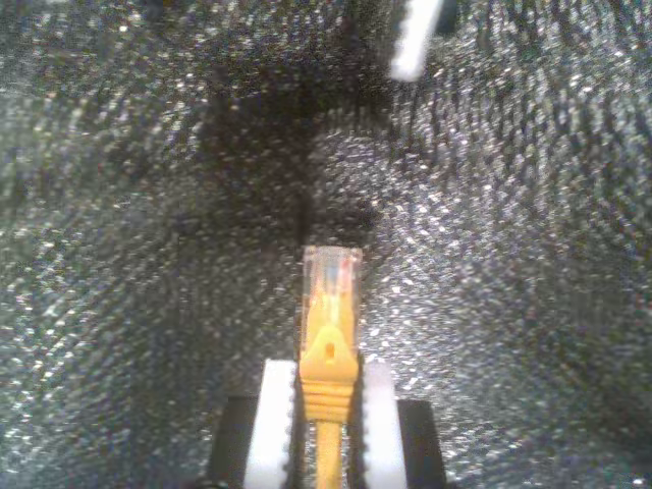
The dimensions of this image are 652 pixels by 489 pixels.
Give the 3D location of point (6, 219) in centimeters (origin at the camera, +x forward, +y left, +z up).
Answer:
(36.7, 19.2, 1.3)

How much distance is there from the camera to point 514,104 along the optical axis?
35.8 cm

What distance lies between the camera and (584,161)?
1.177 ft

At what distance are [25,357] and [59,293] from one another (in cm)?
4.3

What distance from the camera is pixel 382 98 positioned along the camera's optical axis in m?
0.359

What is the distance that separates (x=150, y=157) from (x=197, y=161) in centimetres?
2.7

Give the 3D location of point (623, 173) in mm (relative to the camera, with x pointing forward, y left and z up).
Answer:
(359, -167, 39)

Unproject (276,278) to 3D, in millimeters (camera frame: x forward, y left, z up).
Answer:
(362, 33, -21)

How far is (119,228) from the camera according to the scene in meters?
0.365

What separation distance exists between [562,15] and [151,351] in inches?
12.06

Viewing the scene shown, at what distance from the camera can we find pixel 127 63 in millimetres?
358

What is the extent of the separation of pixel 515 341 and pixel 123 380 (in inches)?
9.09

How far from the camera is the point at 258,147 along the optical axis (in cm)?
36.1

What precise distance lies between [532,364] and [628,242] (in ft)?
0.292

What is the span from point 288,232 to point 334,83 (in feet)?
0.297

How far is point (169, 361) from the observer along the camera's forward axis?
36.4 centimetres

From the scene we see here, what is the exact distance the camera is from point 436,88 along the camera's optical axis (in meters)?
0.358

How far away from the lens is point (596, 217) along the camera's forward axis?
360 millimetres
